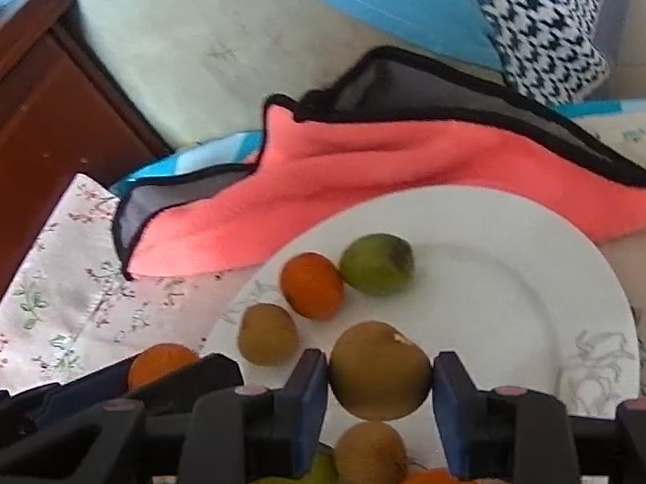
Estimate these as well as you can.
Would you say the green pear-like fruit at pixel (379, 263) is narrower than 2 centimetres? Answer yes or no.
no

Which side of the white round ceramic plate at pixel (545, 271) is the small brown kiwi at pixel (269, 335) on in the image, left or right?
left

Which direction, right or left, gets the white round ceramic plate at pixel (545, 271) over to the smaller orange mandarin?
left

Does the small brown kiwi at pixel (269, 335) come in narrower than 7 centimetres? Answer yes or no.
yes

Keeping the brown fuzzy kiwi at pixel (381, 371) where it is, which way must the white round ceramic plate at pixel (545, 271) be moved to reach it, right or left?
left

To reach the brown fuzzy kiwi at pixel (381, 371) in this image, which way should the green pear-like fruit at pixel (379, 263) go vertically?
down

The green pear-like fruit at pixel (379, 263) is fixed in place; which horizontal direction should the white round ceramic plate at pixel (545, 271) be shifted to reach it?
left

Would you say the smaller orange mandarin is narrower than 4 centimetres? Answer yes or no.
yes

